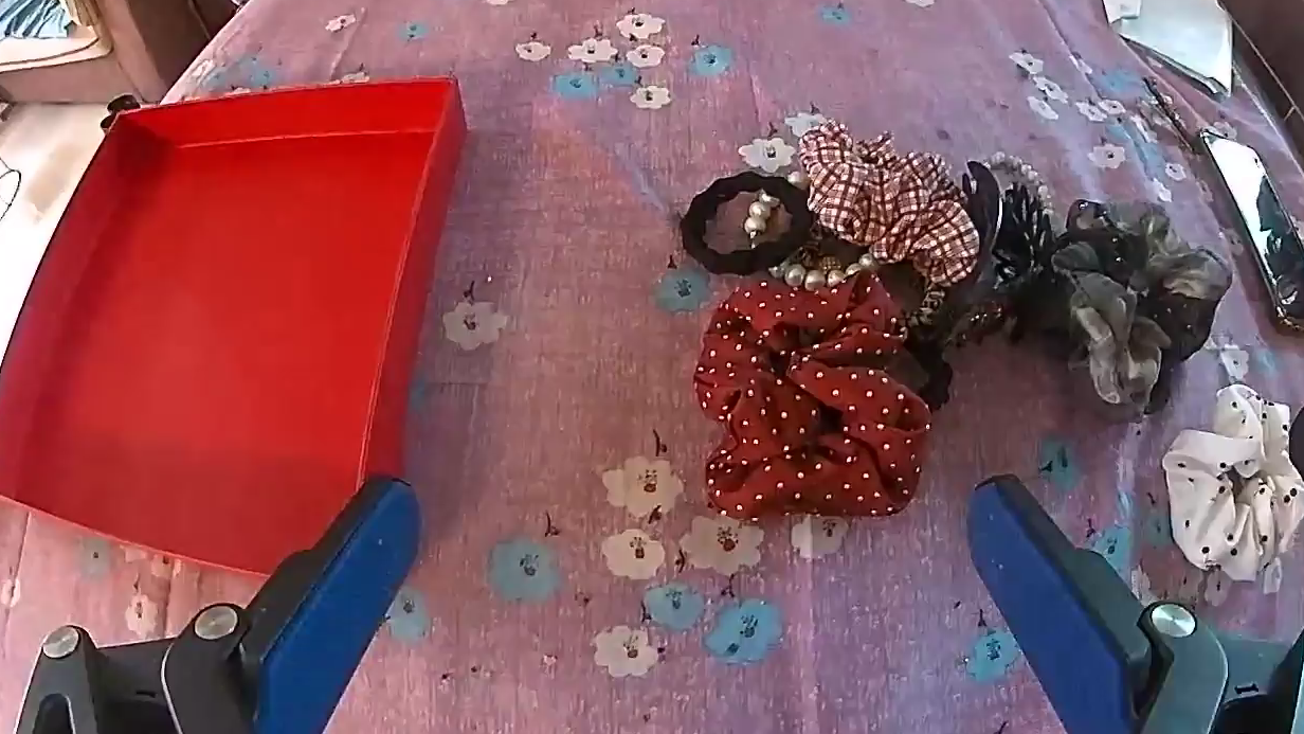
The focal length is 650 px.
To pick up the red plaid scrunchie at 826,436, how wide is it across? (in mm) Something like 71 mm.
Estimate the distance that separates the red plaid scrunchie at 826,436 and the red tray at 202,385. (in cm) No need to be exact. Looks like 26 cm.
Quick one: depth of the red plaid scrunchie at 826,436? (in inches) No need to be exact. Looks like 8 in.
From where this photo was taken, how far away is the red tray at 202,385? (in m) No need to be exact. It's roughly 0.23 m from the lens.
